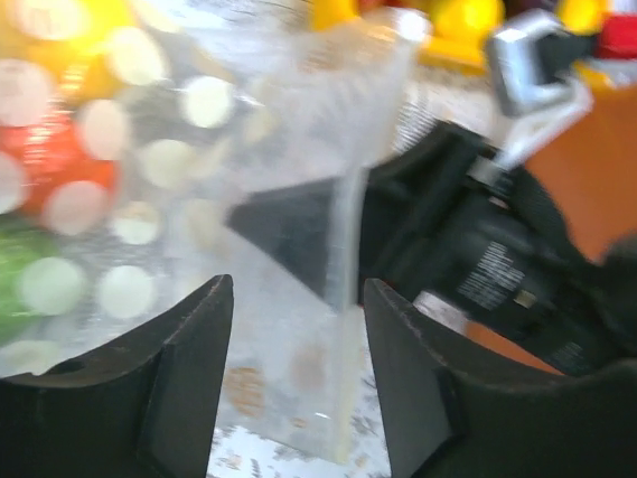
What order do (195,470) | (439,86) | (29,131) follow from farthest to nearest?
(439,86), (29,131), (195,470)

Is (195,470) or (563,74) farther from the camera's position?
(563,74)

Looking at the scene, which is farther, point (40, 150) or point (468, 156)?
point (468, 156)

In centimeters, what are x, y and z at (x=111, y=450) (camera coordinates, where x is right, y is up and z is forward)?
(-2.9, -3.0, 6.0)

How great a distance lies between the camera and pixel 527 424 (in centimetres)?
5.0

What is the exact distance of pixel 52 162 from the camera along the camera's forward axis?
14.4 centimetres

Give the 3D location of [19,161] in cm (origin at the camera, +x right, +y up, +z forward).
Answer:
(-9.8, 2.5, 13.8)

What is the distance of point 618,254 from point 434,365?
0.471ft

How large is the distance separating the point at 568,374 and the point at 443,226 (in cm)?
9.7

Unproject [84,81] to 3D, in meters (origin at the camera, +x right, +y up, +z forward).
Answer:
(-0.081, 0.055, 0.147)

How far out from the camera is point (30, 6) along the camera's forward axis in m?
0.135

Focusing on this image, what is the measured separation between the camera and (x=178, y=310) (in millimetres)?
109

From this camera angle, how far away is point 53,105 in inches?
5.58

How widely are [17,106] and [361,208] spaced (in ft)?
0.460

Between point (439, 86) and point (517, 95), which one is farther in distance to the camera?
point (439, 86)

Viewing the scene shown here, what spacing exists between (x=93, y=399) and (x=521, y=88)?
19.2 centimetres

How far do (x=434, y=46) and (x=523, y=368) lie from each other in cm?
32.6

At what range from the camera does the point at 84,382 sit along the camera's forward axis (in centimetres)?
6.1

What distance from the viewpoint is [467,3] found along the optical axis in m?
0.366

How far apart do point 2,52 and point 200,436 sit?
0.435ft

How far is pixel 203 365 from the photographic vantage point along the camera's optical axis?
11.4cm

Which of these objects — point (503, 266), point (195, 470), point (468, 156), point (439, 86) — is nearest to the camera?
point (195, 470)

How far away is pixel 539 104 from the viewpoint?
18.6cm
